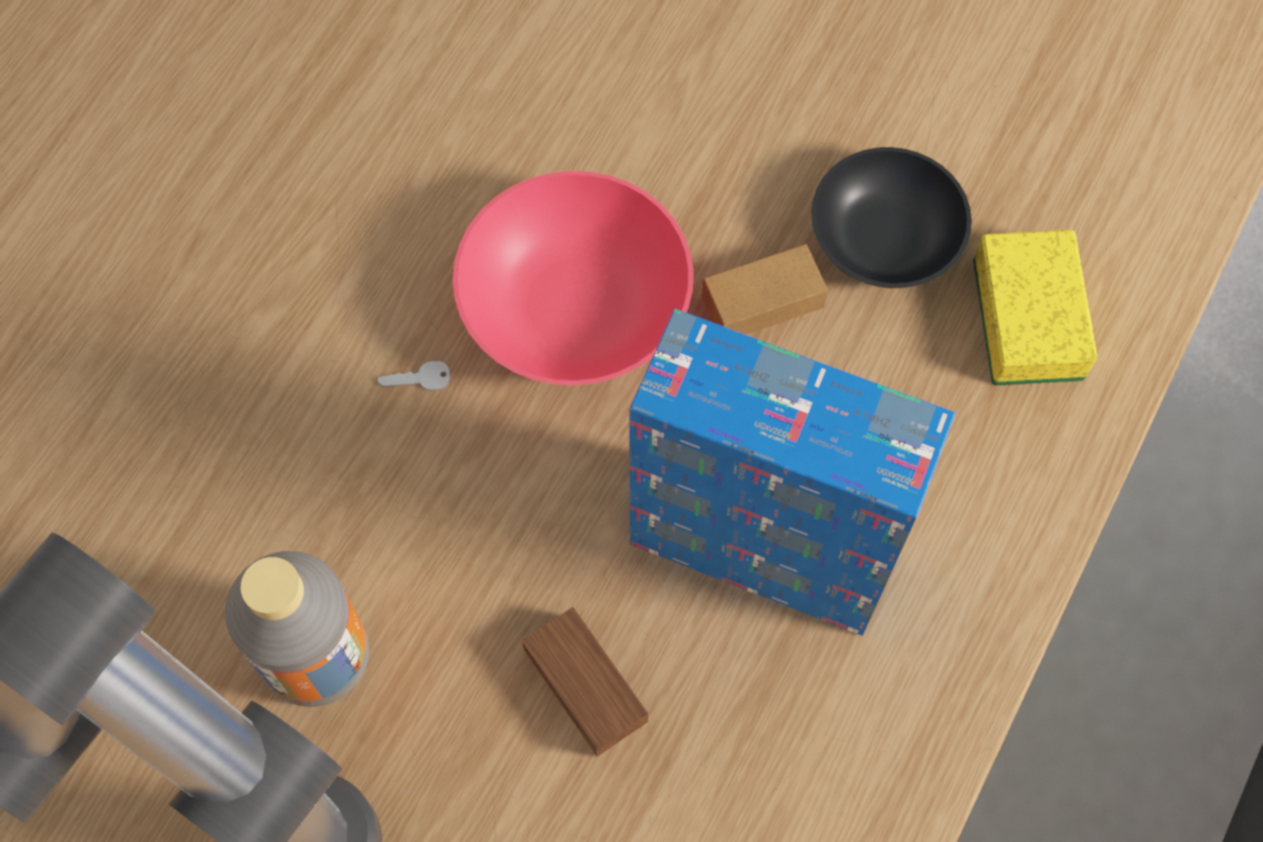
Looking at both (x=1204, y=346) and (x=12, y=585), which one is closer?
(x=12, y=585)

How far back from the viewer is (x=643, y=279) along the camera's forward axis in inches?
43.78

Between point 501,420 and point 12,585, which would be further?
point 501,420

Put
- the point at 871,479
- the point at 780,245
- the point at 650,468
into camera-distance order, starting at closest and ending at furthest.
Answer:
the point at 871,479 → the point at 650,468 → the point at 780,245

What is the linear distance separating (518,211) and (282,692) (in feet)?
1.098

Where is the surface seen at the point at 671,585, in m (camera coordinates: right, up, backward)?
(0.024, -0.098, -1.044)

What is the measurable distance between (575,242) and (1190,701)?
3.049ft

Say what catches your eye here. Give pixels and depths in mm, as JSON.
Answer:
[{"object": "bowl", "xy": [571, 277], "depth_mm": 1118}, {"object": "box", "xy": [777, 469], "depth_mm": 852}]

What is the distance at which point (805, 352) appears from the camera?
1102 mm

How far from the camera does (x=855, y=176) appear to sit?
44.60 inches

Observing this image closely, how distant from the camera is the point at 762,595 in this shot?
103.8cm

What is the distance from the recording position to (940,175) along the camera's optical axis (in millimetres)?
1122

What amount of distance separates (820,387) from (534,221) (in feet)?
1.045

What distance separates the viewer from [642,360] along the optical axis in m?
1.054

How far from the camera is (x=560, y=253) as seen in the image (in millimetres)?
1124

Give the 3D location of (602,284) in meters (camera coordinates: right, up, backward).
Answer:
(-0.019, 0.087, -1.116)

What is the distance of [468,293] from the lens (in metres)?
1.084

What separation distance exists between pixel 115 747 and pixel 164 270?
0.308m
